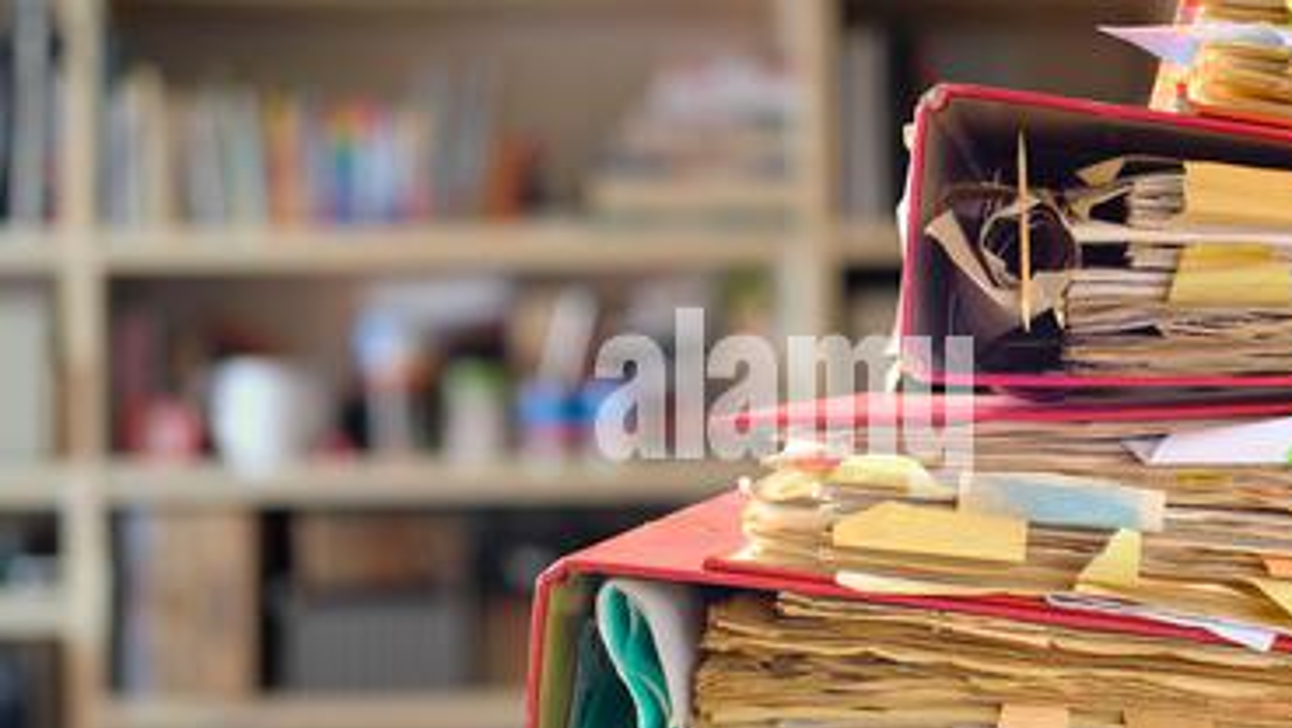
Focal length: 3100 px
**How far do you reckon the stack of documents seen at (1087, 722) is from the yellow sticky note seen at (936, 533)?**
around 7.8 centimeters

